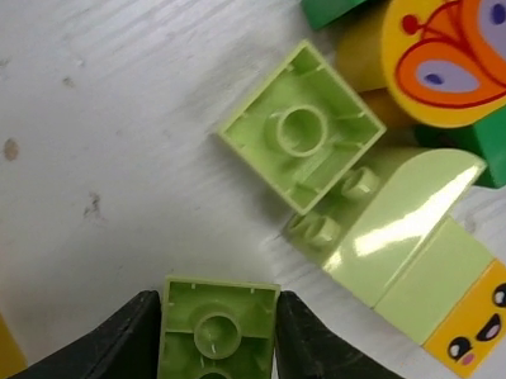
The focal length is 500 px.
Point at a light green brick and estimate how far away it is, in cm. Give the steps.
Position in the image: (304, 127)
Edge pixels: (261, 86), (347, 170)
Apparent size = sqrt((347 - 261)**2 + (170 - 86)**2) = 120 px
Physical size ~ 3.1 cm
Distance = focal length * physical size / apparent size = 500 * 3.1 / 120 = 12.9 cm
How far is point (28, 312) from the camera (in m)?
0.147
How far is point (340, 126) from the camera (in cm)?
13.2
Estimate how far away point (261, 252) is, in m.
0.153
